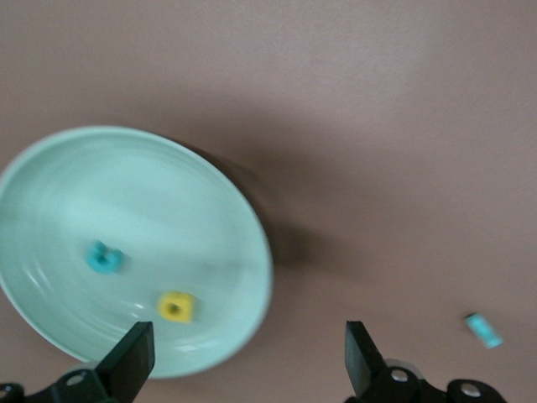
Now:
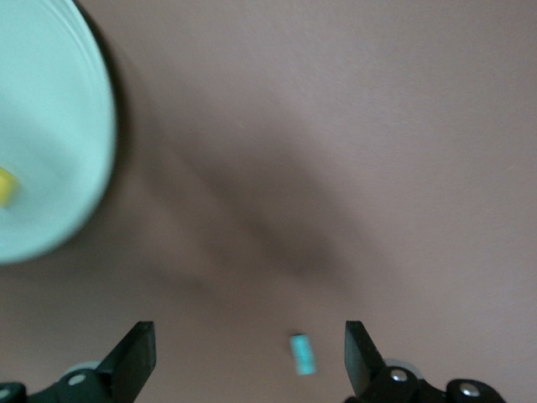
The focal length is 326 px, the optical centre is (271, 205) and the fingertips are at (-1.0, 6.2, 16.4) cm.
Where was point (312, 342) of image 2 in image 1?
[487, 316]
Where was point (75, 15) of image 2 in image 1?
[190, 155]
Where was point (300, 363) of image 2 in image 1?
[485, 339]
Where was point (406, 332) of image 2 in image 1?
out of view
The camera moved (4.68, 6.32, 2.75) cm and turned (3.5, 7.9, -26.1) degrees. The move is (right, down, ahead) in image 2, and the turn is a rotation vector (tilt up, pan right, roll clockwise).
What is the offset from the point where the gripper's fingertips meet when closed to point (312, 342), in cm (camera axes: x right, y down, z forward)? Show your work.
In image 1: (487, 316)
Lens distortion: small
Corrected for the turn = (487, 316) rotated by (-3.5, -7.9, 26.1) degrees = (364, 402)
Disparity in y = 402 − 342 = 60 px
Pixels from centre = 402 − 205 = 197 px
Depth = (focal length × move down − pixels from centre × move ahead) ÷ disparity = (326 × 6.32 − 197 × 2.75) ÷ 60 = (2060.32 − 541.75) ÷ 60 = 1518.57 ÷ 60 = 25.3 cm
Right of the camera = (x − centre x) × depth ÷ focal length = (312 − 271) × 25.3 ÷ 326 = 3.2 cm
Down from the camera = (y − centre y) × depth ÷ focal length = (342 − 205) × 25.3 ÷ 326 = 10.6 cm
From the fingertips = (right, down, depth) − fingertips = (3.2, 10.6, 25.3) − (-1.0, 6.2, 16.4) = (4.2, 4.4, 8.9) cm
Between the fingers? no
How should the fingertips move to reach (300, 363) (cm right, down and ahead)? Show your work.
In image 1: (485, 339)
Lens distortion: small
Corrected for the turn = (485, 339) rotated by (-3.5, -7.9, 26.1) degrees = (353, 422)
Disparity in y = 422 − 363 = 59 px
Pixels from centre = 422 − 205 = 217 px
Depth = (focal length × move down − pixels from centre × move ahead) ÷ disparity = (326 × 6.32 − 217 × 2.75) ÷ 59 = (2060.32 − 596.75) ÷ 59 = 1463.57 ÷ 59 = 24.8 cm
Right of the camera ≈ 2.3 cm
Down from the camera ≈ 12.1 cm
From the fingertips = (right, down, depth) − fingertips = (2.3, 12.1, 24.8) − (-1.0, 6.2, 16.4) = (3.3, 5.9, 8.4) cm
Between the fingers? no
